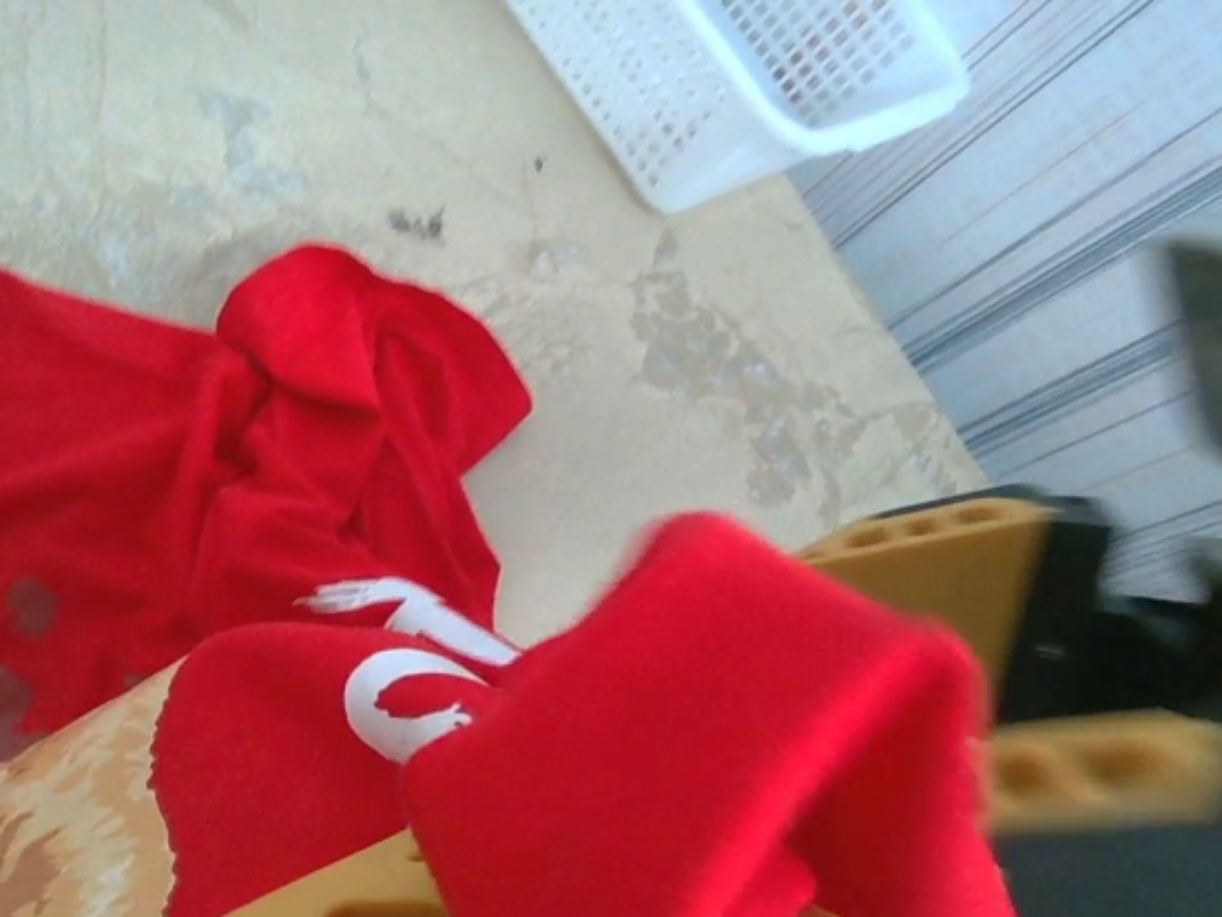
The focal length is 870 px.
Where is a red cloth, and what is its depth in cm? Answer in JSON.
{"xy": [63, 488], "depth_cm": 26.8}
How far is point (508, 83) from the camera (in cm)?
47.6
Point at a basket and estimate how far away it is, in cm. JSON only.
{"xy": [707, 94], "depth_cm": 41.3}
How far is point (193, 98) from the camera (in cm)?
36.5
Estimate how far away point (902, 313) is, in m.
0.643
